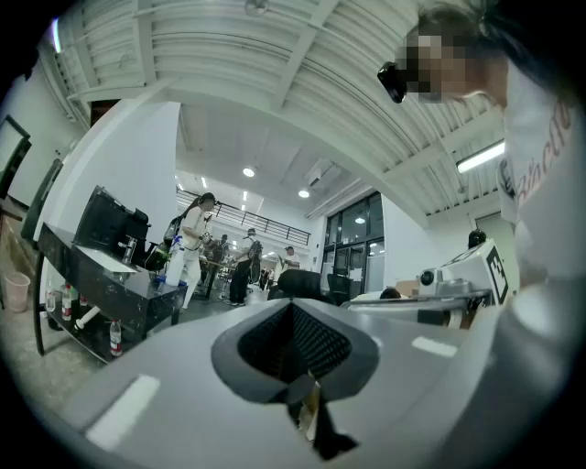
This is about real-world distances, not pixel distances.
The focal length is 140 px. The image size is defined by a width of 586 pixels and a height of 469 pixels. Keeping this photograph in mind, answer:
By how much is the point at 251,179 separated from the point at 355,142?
6.33m

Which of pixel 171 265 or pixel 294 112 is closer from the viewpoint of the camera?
pixel 171 265

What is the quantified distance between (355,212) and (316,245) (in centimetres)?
254.7

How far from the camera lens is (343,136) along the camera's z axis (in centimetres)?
150.6

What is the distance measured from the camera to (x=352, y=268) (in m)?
4.73

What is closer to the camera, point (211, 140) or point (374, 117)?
point (374, 117)

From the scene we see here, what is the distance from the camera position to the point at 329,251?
641.5cm

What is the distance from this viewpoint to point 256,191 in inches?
276.21

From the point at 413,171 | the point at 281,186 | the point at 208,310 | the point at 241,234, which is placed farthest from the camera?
the point at 281,186

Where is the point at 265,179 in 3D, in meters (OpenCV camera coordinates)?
(-1.471, -2.924, 7.043)

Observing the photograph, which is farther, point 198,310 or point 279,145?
point 279,145

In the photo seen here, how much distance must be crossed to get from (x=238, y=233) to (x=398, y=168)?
6118 mm

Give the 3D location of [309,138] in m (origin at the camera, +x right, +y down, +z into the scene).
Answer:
(0.205, -1.124, 1.444)

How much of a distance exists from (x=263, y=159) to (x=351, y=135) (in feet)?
17.58

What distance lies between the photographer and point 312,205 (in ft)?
25.72

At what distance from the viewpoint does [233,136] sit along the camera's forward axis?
4.86 m

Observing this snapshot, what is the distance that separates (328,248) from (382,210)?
2983 millimetres

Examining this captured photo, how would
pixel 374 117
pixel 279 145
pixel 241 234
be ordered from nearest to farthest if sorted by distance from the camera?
pixel 374 117
pixel 279 145
pixel 241 234

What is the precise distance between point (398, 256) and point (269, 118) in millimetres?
3956

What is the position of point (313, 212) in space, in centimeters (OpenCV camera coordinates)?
(115.0, -113.1, 745.3)

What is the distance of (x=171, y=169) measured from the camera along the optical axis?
8.843ft

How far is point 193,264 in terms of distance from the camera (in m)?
1.45

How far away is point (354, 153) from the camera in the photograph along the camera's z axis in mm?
1586
